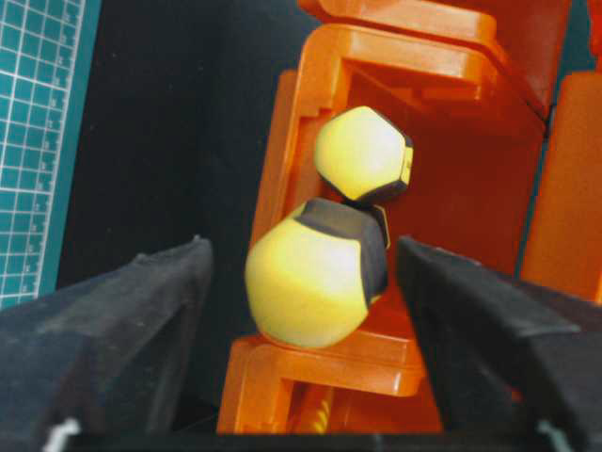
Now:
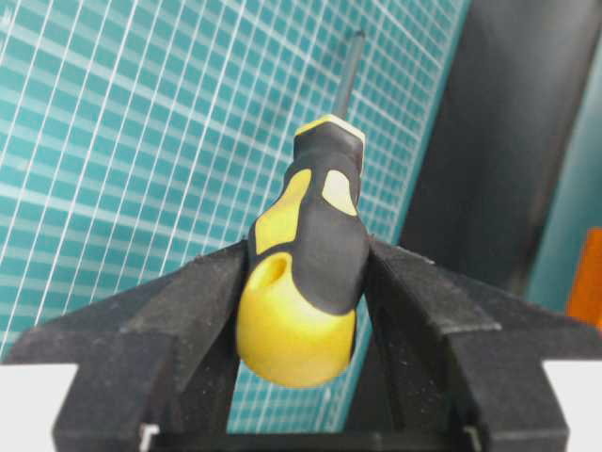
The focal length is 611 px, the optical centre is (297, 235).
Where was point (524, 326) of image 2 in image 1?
on the gripper
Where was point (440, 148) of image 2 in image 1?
[131, 0]
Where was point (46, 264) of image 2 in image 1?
out of view
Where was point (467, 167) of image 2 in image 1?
[190, 29]
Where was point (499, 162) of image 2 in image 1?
[245, 25]
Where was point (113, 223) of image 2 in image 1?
out of view
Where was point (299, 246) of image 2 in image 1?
moved
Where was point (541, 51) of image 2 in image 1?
out of view
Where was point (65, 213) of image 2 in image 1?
out of view
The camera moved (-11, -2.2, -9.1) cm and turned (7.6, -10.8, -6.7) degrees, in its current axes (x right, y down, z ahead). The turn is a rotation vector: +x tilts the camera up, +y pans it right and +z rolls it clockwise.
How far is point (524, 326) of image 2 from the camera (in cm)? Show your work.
In image 1: it moves with the camera, so can't triangulate
Depth ≈ 8.4 cm
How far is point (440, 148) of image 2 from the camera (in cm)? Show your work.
In image 1: (131, 0)
Lens distortion: small
Without the rotation = (131, 0) rotated by (-7.6, 10.8, 6.7) degrees = (276, 84)
Disparity in x = 276 - 440 = -164 px
Pixels from centre = 276 - 297 = -21 px
Depth = (focal length · move right - pixels from centre · move ahead) / disparity = (611 · (-11) - (-21) · (-9.1)) / (-164) = (-6721 - 191.1) / (-164) = -6912.1 / (-164) = 42.1 cm
